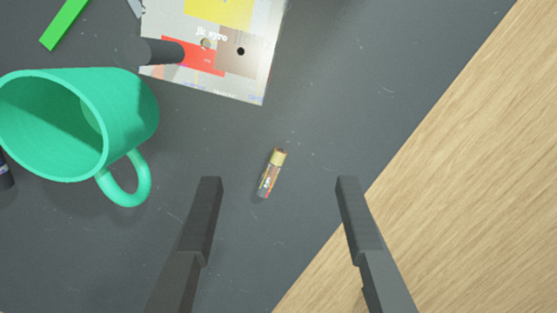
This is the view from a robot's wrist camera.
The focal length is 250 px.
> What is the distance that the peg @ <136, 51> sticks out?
41 mm.
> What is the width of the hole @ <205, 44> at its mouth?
6 mm.
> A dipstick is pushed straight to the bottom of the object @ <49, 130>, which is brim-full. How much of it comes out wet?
69 mm.
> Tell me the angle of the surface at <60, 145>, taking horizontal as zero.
89 deg.
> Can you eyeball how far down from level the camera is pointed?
68 deg.
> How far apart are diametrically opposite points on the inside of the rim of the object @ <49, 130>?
66 mm.
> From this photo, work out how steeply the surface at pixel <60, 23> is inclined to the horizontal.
0 deg.
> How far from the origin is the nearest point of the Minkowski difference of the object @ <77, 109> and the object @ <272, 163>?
94 mm.
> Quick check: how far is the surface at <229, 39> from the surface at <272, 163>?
114 mm.
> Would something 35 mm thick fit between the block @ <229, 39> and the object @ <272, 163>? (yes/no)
Yes.
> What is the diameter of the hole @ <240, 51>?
5 mm.
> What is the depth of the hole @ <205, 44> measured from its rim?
5 mm.
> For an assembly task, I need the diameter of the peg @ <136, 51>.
12 mm.
